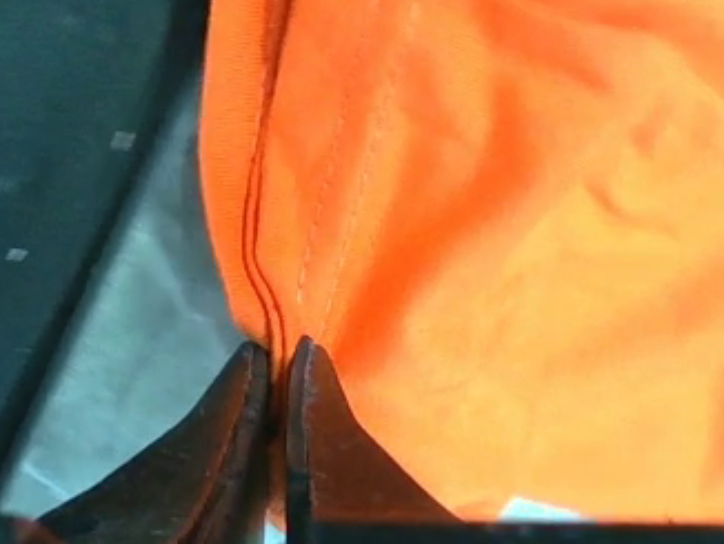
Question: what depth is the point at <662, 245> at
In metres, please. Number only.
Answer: 0.182

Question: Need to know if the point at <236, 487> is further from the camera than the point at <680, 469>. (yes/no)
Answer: No.

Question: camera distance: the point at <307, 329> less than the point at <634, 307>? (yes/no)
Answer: Yes.

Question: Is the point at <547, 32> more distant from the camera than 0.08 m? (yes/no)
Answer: Yes.

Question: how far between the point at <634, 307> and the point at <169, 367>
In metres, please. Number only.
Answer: 0.095

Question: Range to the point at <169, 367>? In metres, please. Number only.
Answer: 0.165

